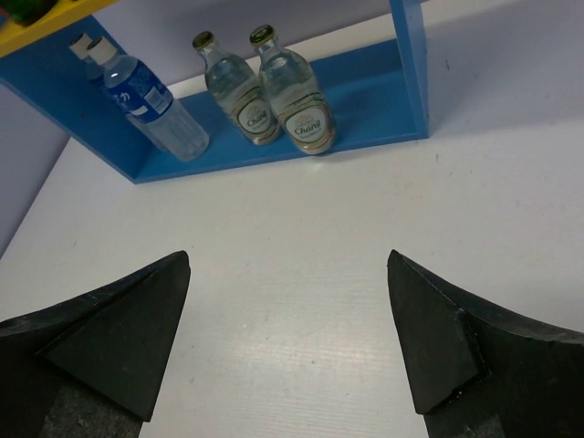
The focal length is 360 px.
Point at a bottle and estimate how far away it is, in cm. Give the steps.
Pixel: (288, 82)
Edges: (260, 27), (322, 151)
Size in the image = √((322 − 260)² + (151 − 27)²) = 139 px
Actual size ≈ 16.6 cm
Distance from the camera = focal length × actual size / size in the image = 360 × 16.6 / 139 = 43.0 cm
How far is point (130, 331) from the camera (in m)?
0.100
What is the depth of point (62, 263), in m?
0.622
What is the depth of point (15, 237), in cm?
74.0
